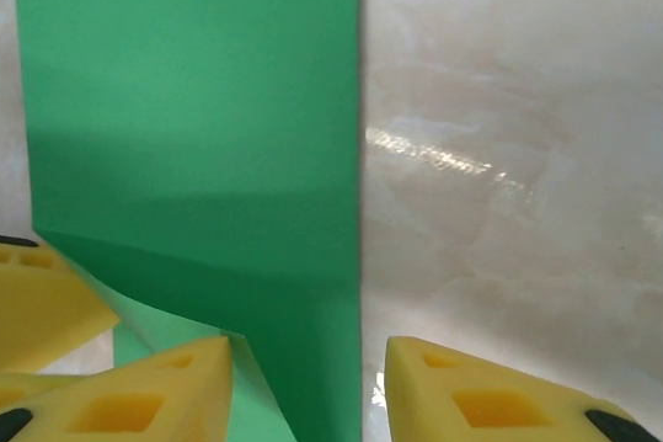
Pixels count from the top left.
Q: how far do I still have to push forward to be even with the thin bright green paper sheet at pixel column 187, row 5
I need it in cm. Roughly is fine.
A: about 9 centimetres
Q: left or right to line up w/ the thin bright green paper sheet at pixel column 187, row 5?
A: left
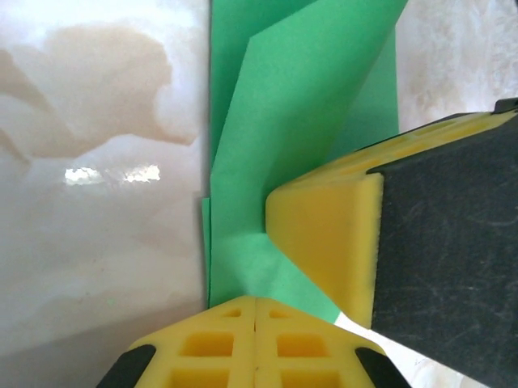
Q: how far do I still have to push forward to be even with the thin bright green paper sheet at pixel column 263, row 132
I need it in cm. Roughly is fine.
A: about 2 centimetres
